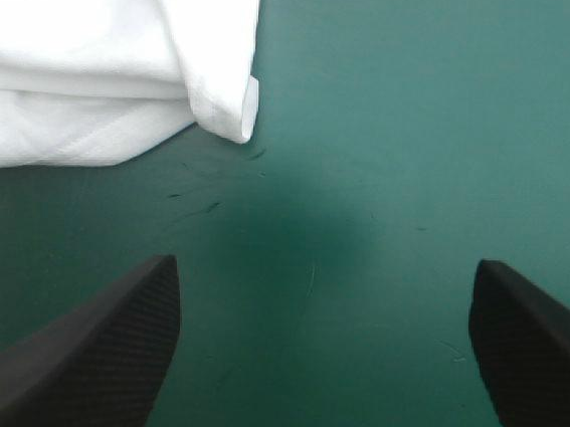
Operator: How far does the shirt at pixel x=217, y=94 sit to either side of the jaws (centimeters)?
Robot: Left: 4.9 centimeters
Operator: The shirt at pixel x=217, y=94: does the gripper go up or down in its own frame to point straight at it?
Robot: Up
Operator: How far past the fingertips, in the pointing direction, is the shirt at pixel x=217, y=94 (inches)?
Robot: 4.8 inches
